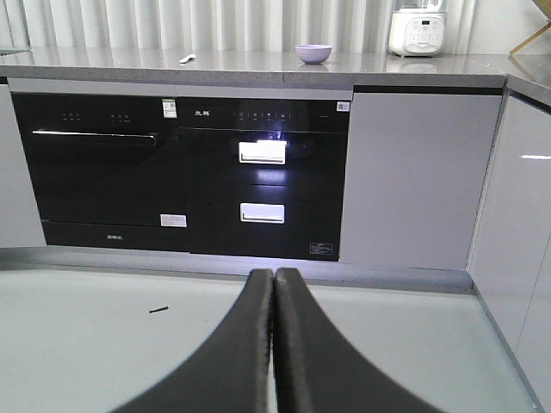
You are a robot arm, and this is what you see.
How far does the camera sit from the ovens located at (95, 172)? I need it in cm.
159.2 cm
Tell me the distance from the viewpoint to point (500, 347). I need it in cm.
137.0 cm
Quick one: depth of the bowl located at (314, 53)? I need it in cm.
148.2 cm
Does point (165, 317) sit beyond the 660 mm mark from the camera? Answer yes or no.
Yes
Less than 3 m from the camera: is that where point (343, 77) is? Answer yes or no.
Yes
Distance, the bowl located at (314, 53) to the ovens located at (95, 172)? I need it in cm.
90.4 cm
